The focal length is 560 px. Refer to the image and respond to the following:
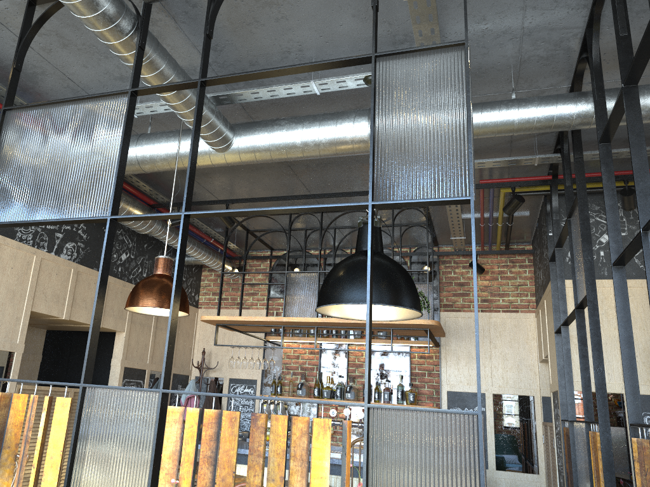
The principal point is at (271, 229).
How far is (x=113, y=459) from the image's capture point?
77.9 inches

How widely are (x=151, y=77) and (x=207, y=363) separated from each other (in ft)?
16.8

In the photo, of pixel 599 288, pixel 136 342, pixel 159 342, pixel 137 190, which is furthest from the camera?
pixel 159 342

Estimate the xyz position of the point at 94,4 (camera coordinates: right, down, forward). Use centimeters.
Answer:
(-75, -95, 236)

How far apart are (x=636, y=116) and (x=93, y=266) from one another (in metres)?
4.73

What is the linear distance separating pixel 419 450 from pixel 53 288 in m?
4.12

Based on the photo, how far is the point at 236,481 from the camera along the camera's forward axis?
4.76 metres

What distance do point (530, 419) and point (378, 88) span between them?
5098 millimetres

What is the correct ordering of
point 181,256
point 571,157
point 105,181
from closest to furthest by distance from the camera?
point 181,256
point 105,181
point 571,157

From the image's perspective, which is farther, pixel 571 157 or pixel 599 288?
pixel 599 288

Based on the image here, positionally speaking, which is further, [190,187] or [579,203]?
[579,203]

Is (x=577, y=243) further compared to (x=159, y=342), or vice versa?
(x=159, y=342)

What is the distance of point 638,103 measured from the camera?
213 centimetres

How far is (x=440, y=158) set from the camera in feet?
6.23

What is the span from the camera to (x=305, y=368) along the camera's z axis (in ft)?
22.4

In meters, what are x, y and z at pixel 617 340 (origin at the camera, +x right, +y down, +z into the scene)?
(2.68, 0.86, 4.34)

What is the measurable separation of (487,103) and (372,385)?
13.8 feet

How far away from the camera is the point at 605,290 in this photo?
14.7 ft

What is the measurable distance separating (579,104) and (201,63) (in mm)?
2004

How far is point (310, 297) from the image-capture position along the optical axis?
557cm

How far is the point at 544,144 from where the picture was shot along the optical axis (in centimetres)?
405

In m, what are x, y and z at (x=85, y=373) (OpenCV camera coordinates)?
(-0.70, 0.55, 2.11)

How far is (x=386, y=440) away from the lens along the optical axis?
1.69 meters
